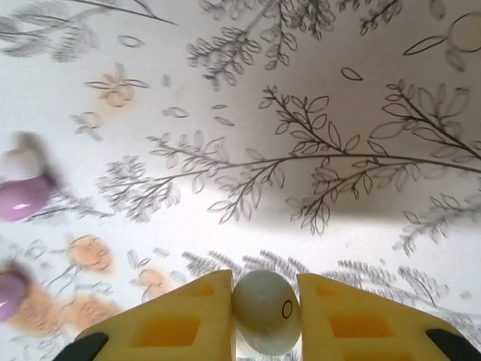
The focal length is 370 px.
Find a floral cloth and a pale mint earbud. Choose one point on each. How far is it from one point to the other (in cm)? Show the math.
Floral cloth: at (334, 65), depth ~ 9.4 cm
Pale mint earbud: at (266, 313), depth ~ 8.0 cm
Offset in the image plane ~ 6.0 cm
Depth offset = 9.4 - 8.0 = 1.4 cm
Distance = sqrt(offset in the image plane**2 + depth offset**2) = sqrt(6.0**2 + 1.4**2) = 6.2 cm
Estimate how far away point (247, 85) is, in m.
0.101
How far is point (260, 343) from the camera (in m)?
0.081
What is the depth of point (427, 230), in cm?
10.6
